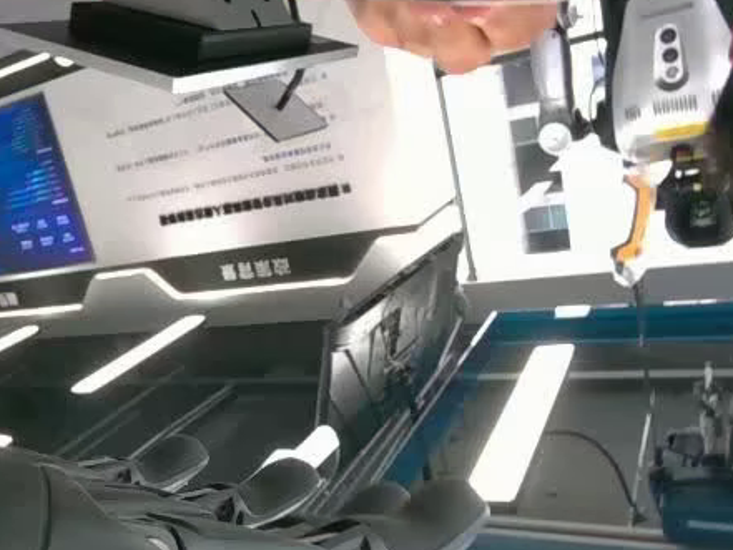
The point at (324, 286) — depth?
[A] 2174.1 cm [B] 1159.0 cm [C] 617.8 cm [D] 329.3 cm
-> [C]
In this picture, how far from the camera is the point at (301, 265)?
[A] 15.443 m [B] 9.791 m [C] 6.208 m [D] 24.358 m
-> [C]
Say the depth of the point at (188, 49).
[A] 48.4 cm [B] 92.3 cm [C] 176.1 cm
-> [B]
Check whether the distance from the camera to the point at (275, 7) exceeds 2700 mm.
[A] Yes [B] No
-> [B]
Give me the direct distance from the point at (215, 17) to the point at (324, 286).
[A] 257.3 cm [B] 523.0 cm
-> [B]
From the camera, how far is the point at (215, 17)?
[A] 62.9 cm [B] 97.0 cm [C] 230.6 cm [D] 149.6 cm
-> [B]
